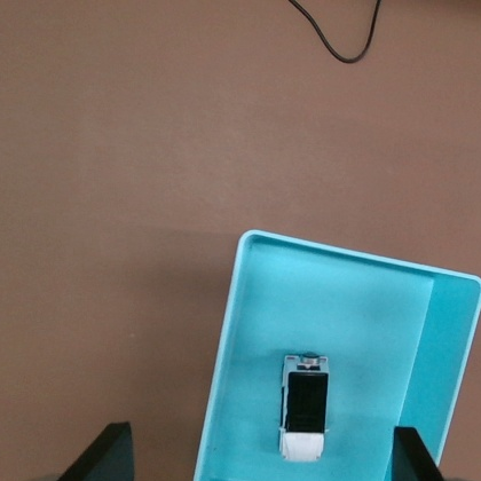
- Would the gripper still be short of the bin located at (367, 333) after advancing 500 mm in the direction it points?
- no
- Does the end effector have to travel left to line up with the jeep located at (305, 407)?
- no
- how far ahead of the gripper tips is the jeep located at (305, 407) along its axis
- ~302 mm
- Q: lateral offset of the bin located at (367, 333) from the end effector's fingertips.
- right by 99 mm
